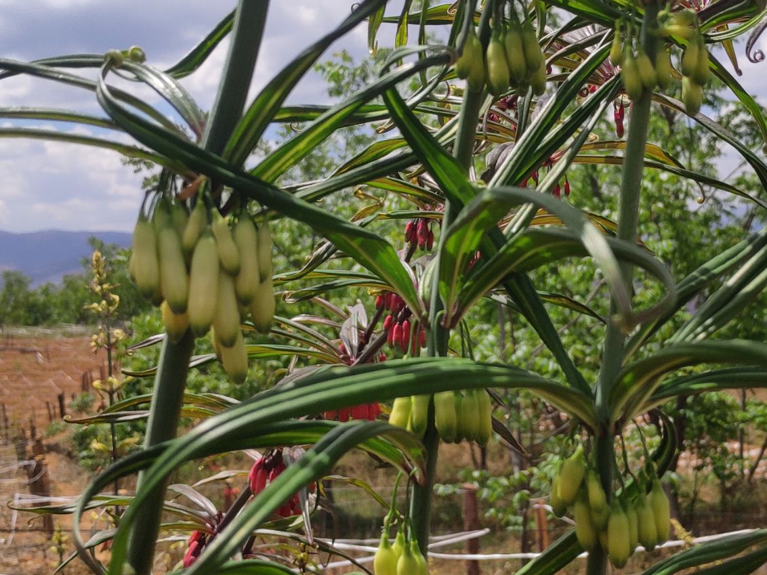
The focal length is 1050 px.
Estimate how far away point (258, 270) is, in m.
0.232
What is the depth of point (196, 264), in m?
0.226
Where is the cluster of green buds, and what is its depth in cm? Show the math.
Position in the image: (205, 273)
Opposite edges: (156, 203), (245, 376)
Size in pixels = sqrt((245 - 156)^2 + (376 - 203)^2) = 195 px
Real size ≈ 4.3 cm
Distance = focal length * real size / size in pixels = 1050 * 4.3 / 195 = 23.2 cm
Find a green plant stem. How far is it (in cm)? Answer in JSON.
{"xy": [433, 443], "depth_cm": 28.3}
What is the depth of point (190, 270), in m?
0.229
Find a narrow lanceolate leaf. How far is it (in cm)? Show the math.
Position in the image: (326, 442)
Opposite edges: (80, 505), (589, 396)
Size in pixels = sqrt((589 - 80)^2 + (505 - 396)^2) = 521 px
Real size ≈ 10.7 cm
Distance = focal length * real size / size in pixels = 1050 * 10.7 / 521 = 21.6 cm
